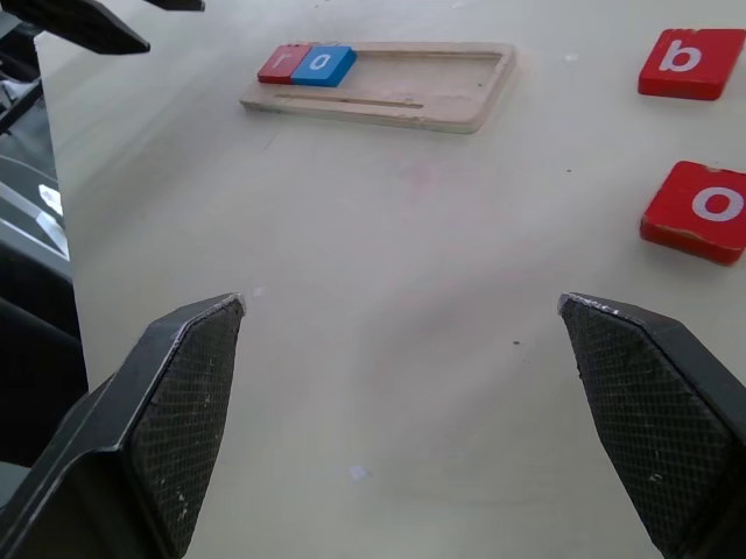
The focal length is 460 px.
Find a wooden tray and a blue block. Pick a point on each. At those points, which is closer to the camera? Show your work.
Wooden tray: pixel (431, 86), depth: about 24.5 cm
Blue block: pixel (324, 64), depth: about 28.0 cm
Compare the depths: 24.5 < 28.0
Answer: wooden tray
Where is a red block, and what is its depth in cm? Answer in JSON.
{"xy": [690, 63], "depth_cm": 18.1}
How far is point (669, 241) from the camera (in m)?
0.153
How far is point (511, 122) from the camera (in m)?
0.212
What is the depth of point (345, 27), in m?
0.307
